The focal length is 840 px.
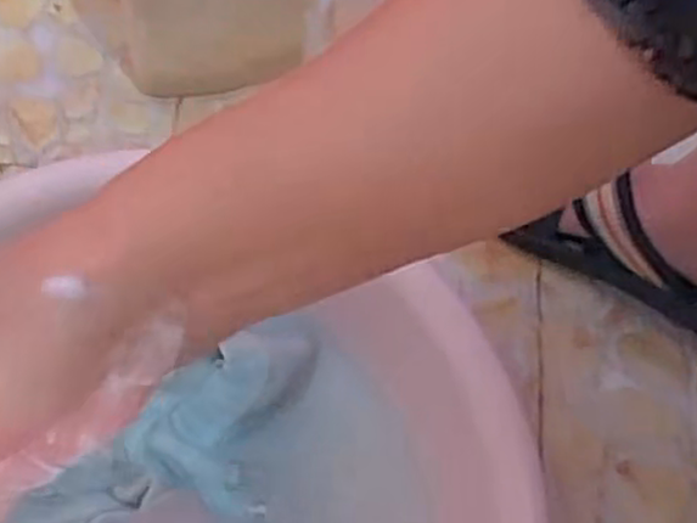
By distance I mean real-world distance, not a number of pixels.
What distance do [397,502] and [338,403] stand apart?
0.066 metres

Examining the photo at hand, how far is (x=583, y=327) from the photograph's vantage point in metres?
0.665

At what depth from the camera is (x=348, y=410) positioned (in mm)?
506

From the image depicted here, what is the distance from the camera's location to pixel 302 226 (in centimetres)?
23.4

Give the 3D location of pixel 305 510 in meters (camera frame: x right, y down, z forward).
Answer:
(-0.027, 0.146, 0.489)

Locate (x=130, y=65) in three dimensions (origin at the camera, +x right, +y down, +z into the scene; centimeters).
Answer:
(-16.7, -14.9, 62.7)

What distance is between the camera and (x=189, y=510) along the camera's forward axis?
47.8cm

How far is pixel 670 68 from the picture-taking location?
0.252 metres

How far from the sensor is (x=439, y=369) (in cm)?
51.2

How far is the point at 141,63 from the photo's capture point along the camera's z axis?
0.627m

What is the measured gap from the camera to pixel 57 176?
1.535 ft

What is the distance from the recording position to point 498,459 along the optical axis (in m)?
0.501

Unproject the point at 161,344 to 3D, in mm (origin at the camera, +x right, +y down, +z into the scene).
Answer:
(-54, 24, 234)

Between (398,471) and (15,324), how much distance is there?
1.117 feet

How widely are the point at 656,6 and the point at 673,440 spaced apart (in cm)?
46.1
